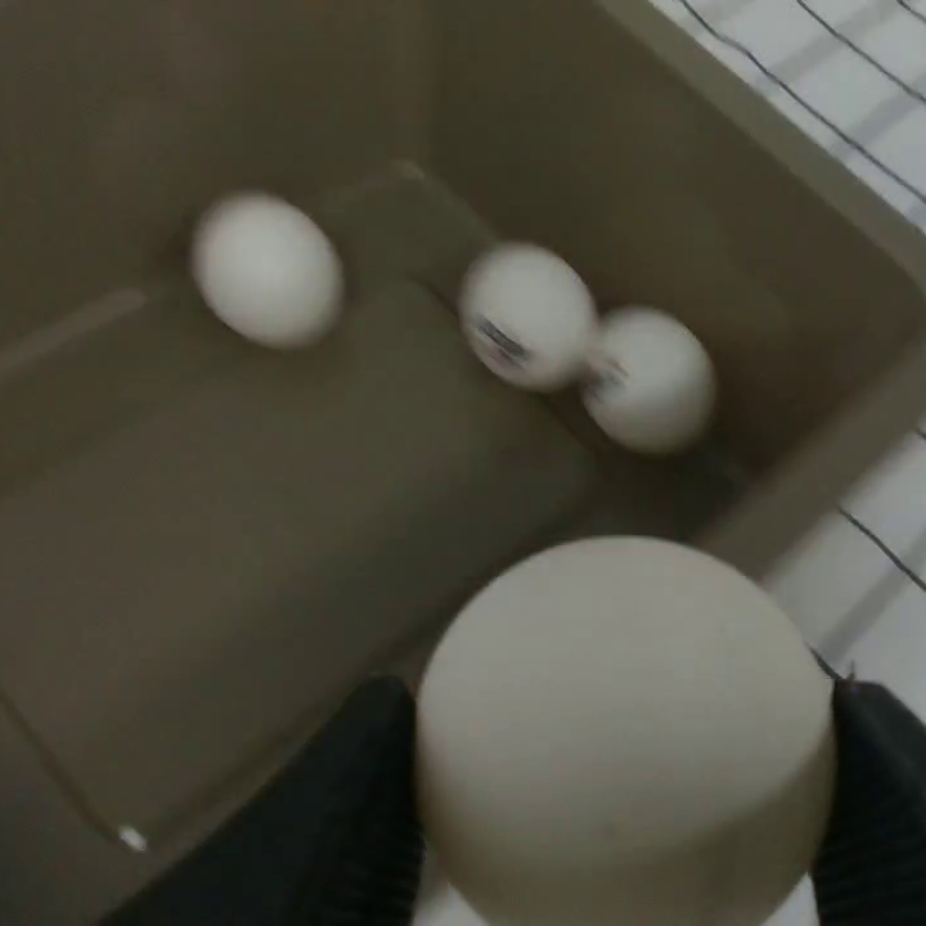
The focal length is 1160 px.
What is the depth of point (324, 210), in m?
0.390
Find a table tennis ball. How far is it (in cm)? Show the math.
Pixel: (628, 760)
Endpoints: (418, 731), (830, 731)
Size in the image = 830 - 418 = 412 px
Actual size ≈ 3.8 cm
Distance from the camera = focal length × actual size / size in the image = 1160 × 3.8 / 412 = 10.7 cm
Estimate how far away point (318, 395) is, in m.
0.360
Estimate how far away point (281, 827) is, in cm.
8.7
